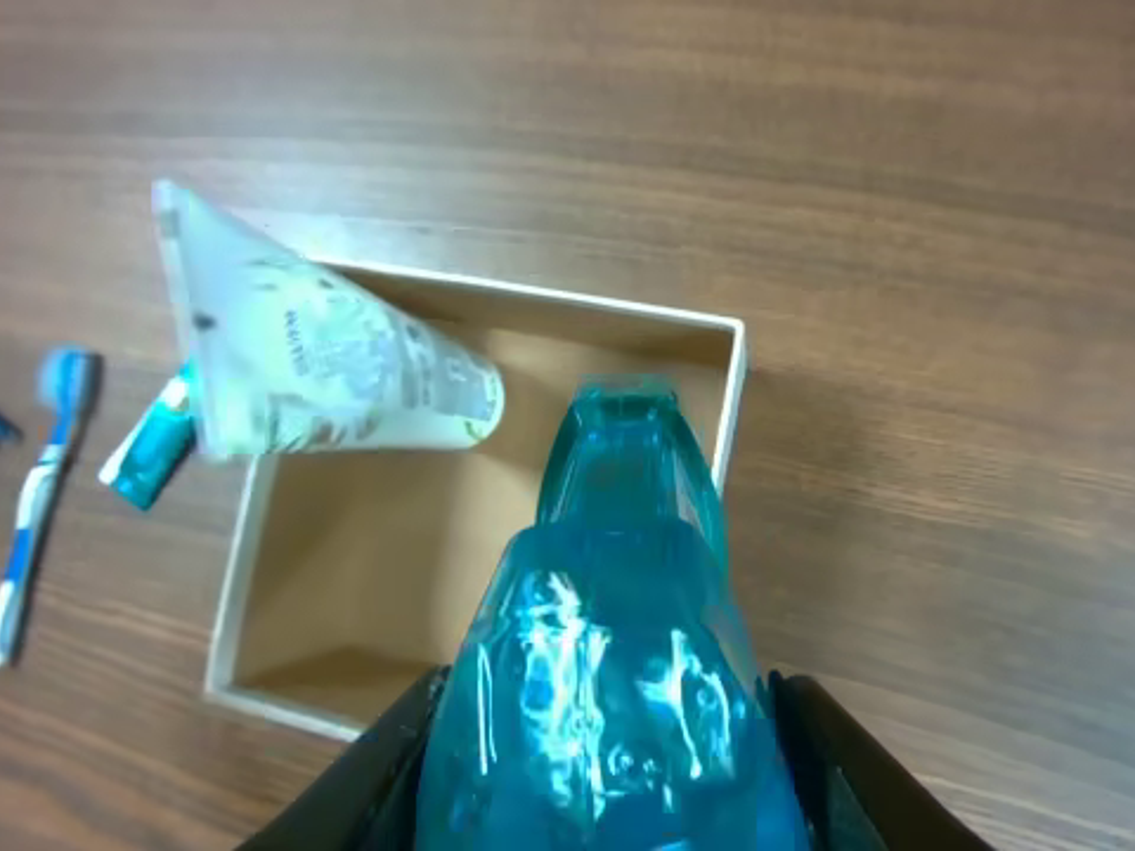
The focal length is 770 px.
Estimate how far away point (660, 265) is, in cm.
39.6
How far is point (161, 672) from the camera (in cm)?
41.8
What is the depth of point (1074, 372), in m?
0.360
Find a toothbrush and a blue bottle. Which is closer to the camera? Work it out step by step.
Toothbrush: pixel (67, 377), depth ≈ 43.5 cm
Blue bottle: pixel (604, 748), depth ≈ 7.0 cm
Compare the depths: 7.0 < 43.5
Answer: blue bottle
